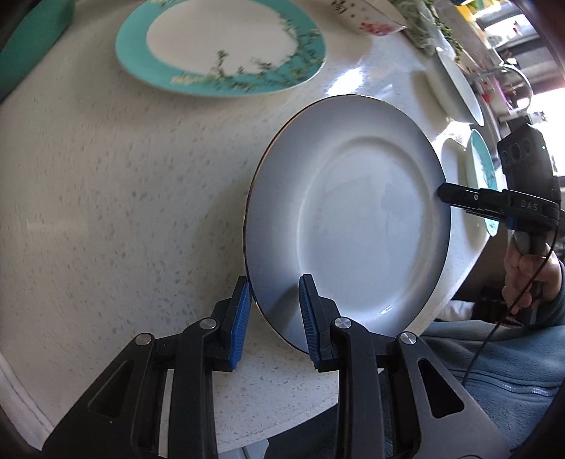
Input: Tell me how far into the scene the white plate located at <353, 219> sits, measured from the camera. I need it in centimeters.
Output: The estimated depth of the white plate located at <353, 219> from the camera is 15.9 cm.
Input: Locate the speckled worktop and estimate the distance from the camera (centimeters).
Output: <123, 194>, 13.4 cm
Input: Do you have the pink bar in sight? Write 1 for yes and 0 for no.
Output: 0
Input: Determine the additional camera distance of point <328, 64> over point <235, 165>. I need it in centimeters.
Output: From the camera, point <328, 64> is more distant than point <235, 165> by 4.4 cm.
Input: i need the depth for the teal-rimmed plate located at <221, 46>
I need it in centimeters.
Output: The camera sees the teal-rimmed plate located at <221, 46> at a depth of 16.2 cm.
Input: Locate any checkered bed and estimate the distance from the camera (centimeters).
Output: I can't find the checkered bed in this picture.
